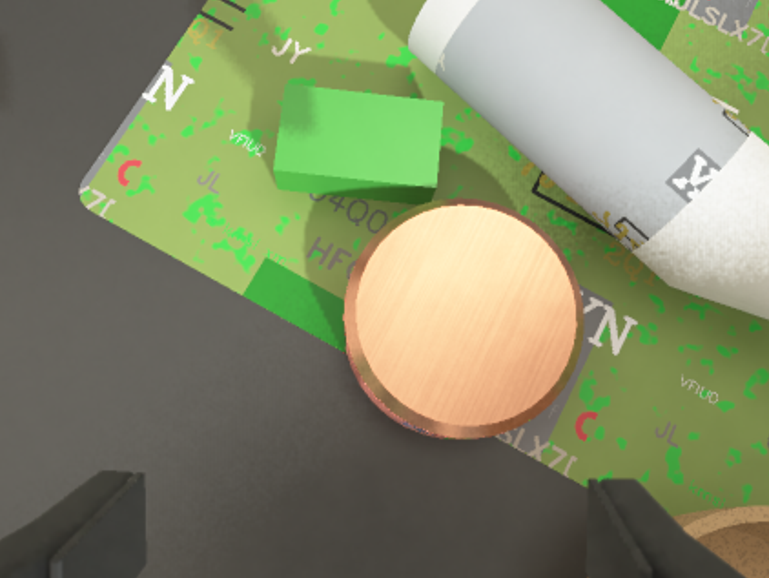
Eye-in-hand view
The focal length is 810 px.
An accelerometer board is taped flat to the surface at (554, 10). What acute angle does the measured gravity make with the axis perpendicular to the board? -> 3 degrees
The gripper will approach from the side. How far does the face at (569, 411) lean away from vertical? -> 90 degrees
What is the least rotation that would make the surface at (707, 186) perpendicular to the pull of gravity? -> 19 degrees
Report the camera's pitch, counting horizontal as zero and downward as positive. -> 79 degrees
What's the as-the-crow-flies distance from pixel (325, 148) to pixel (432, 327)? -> 79 mm
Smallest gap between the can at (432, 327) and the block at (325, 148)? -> 7 mm
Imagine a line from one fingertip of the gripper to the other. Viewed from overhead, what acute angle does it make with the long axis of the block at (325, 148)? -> 4 degrees
